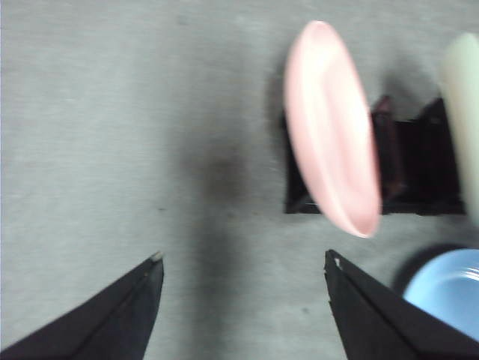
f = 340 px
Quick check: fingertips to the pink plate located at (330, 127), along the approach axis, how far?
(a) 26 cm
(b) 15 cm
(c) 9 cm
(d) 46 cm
a
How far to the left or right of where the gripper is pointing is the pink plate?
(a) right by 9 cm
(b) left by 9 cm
a
